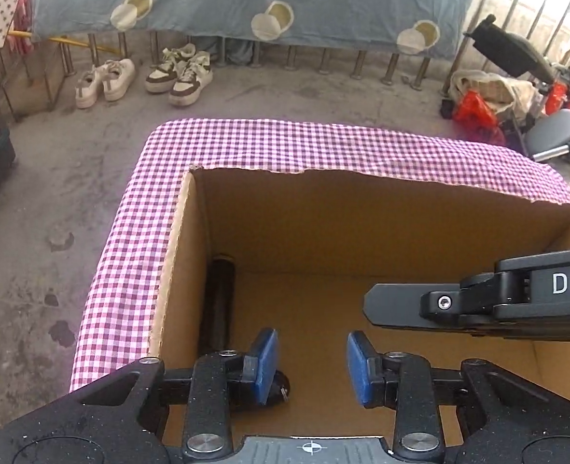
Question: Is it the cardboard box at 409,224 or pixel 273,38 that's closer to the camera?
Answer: the cardboard box at 409,224

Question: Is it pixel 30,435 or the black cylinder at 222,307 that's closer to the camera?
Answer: pixel 30,435

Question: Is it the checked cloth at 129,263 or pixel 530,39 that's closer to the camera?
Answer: the checked cloth at 129,263

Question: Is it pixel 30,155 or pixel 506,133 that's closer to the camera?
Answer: pixel 506,133

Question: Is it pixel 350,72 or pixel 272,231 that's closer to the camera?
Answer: pixel 272,231

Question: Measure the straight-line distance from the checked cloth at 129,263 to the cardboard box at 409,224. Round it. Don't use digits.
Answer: nine inches

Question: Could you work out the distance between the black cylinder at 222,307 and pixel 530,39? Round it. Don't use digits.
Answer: sixty-seven inches

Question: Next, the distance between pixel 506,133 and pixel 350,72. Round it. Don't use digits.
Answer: thirty-one inches

